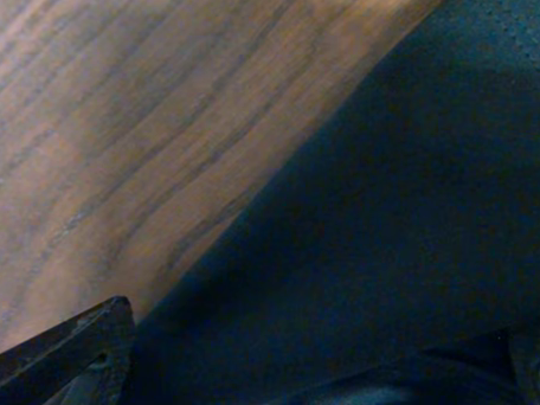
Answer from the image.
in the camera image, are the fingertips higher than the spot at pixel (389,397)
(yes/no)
Yes
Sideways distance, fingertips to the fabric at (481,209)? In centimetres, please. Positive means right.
4.1
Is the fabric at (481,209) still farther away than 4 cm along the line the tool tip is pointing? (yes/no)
No
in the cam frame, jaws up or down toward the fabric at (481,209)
up
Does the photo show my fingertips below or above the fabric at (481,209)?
Below
